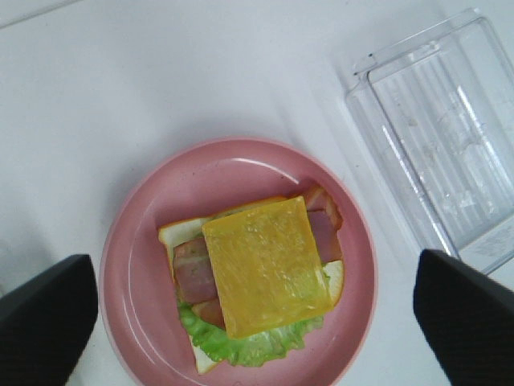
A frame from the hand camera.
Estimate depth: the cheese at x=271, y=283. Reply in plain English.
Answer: The distance from the camera to the cheese at x=271, y=283 is 29.6 centimetres.
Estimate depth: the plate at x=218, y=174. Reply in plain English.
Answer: The distance from the camera to the plate at x=218, y=174 is 32.2 centimetres.
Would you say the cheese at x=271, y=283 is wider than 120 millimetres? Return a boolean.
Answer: False
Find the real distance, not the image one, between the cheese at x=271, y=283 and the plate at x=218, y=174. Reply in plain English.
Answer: The straight-line distance between the cheese at x=271, y=283 and the plate at x=218, y=174 is 9.5 centimetres.
